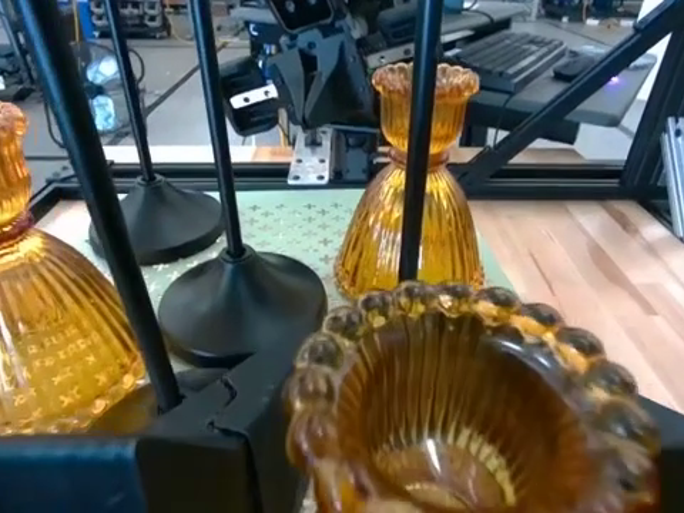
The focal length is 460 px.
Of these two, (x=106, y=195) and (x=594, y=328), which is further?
(x=594, y=328)

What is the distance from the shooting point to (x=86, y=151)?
3.29 inches

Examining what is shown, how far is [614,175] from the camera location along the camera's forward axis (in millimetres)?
614

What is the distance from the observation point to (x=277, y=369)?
0.08 metres

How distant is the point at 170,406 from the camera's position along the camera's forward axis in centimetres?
11.9

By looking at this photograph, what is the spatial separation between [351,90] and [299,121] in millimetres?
50

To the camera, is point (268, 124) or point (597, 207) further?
point (597, 207)

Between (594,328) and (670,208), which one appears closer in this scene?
(594,328)

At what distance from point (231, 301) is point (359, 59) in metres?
0.24

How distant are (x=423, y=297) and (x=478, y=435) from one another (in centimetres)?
2.7

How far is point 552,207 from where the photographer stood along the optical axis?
57.0 centimetres

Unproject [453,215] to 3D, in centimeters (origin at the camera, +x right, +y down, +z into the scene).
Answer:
(4.5, -1.6, 18.5)

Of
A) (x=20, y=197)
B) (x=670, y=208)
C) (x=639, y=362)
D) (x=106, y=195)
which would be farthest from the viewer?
(x=670, y=208)

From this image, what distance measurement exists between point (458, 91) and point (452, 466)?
12.4 cm

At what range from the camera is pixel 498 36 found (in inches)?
39.43

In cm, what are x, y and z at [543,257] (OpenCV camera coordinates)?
(21.3, 0.1, 48.0)

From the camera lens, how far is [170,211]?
0.814 ft

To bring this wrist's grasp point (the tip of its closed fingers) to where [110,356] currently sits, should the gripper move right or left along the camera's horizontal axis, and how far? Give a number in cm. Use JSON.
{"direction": "left", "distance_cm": 9.3}

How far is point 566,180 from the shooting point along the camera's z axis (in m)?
0.60

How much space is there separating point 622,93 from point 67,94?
0.81m

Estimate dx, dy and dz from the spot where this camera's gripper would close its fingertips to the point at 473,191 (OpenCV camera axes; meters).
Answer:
(0.154, -0.103, 0.474)

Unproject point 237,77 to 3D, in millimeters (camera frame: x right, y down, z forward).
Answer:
(-85, -145, 377)

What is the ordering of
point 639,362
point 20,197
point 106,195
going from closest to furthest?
point 106,195, point 20,197, point 639,362

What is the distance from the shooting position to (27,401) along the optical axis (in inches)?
5.63

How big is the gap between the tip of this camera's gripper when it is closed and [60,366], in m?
0.11

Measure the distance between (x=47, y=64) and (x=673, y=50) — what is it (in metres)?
0.61

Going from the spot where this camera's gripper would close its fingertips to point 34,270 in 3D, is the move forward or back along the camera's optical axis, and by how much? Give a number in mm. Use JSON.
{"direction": "forward", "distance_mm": 37}
